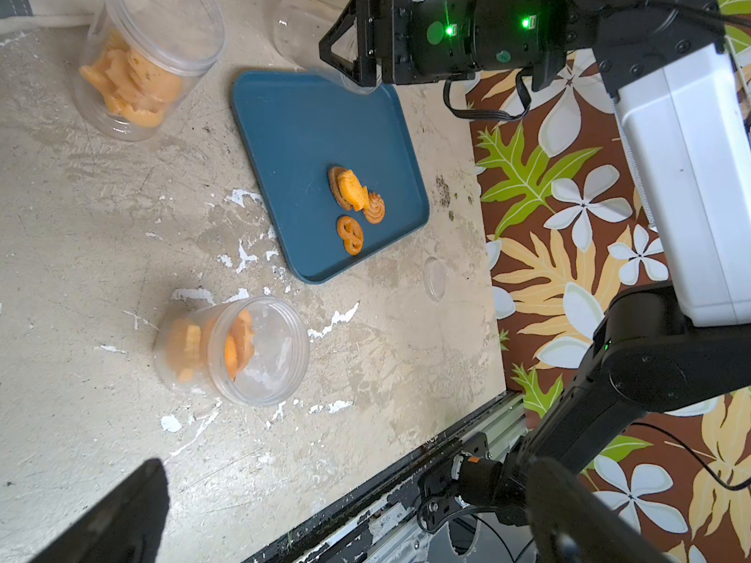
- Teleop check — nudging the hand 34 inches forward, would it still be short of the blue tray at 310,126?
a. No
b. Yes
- a
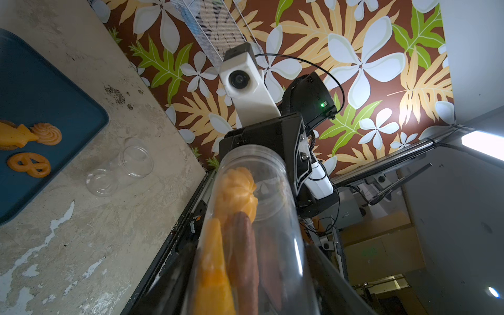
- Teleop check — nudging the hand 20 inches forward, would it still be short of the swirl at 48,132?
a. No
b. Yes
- a
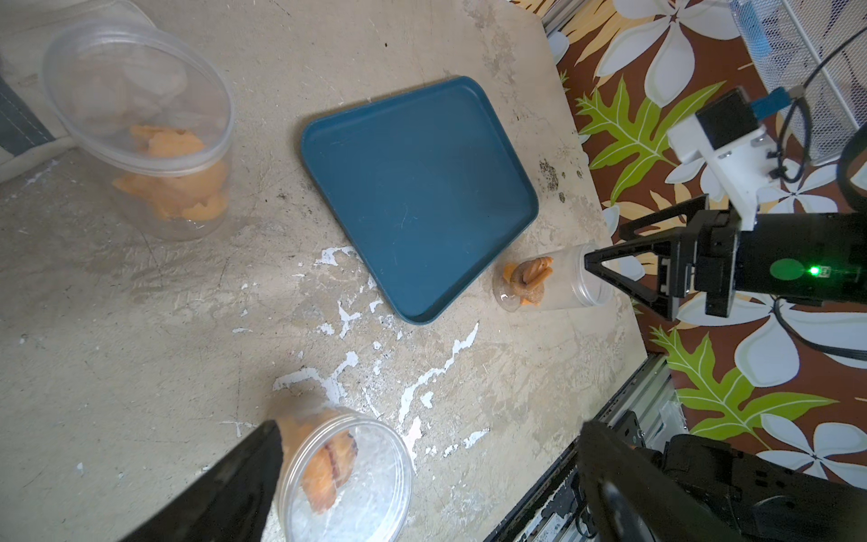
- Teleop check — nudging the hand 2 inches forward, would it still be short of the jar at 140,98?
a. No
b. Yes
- b
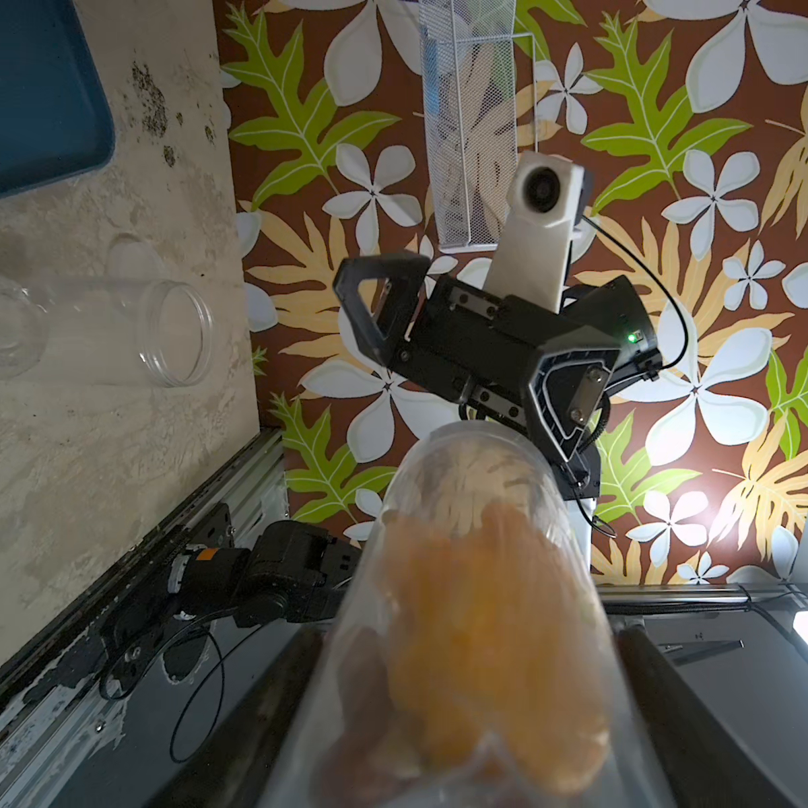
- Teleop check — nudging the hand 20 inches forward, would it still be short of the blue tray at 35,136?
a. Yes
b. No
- b
